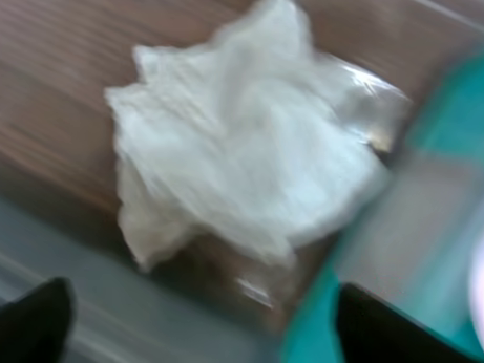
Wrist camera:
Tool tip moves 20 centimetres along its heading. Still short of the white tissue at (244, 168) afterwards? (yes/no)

no

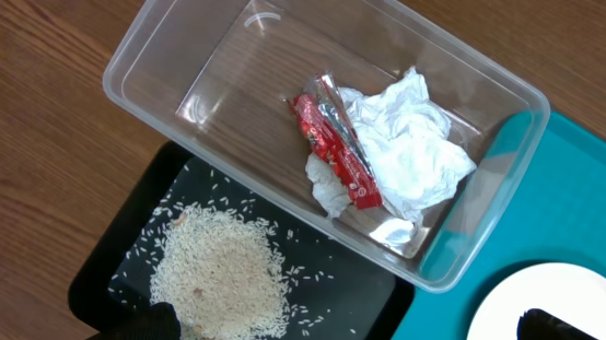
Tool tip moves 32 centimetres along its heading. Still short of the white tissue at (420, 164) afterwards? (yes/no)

no

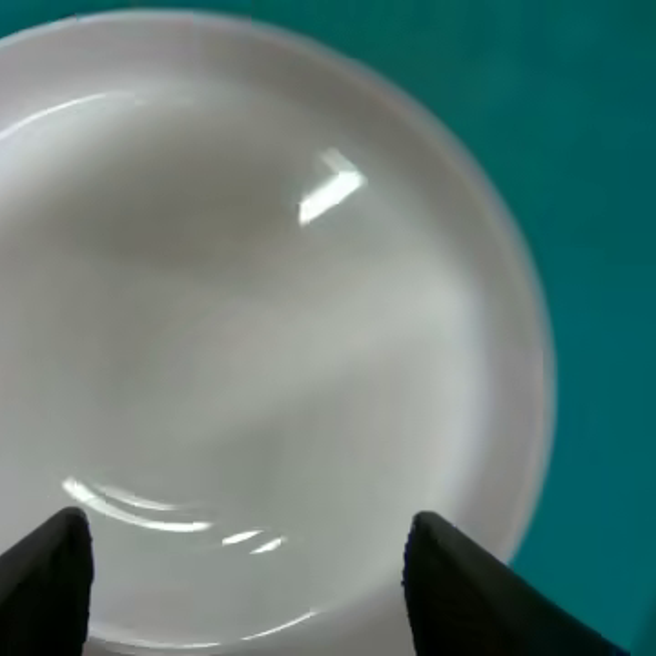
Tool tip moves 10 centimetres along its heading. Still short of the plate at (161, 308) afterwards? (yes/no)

no

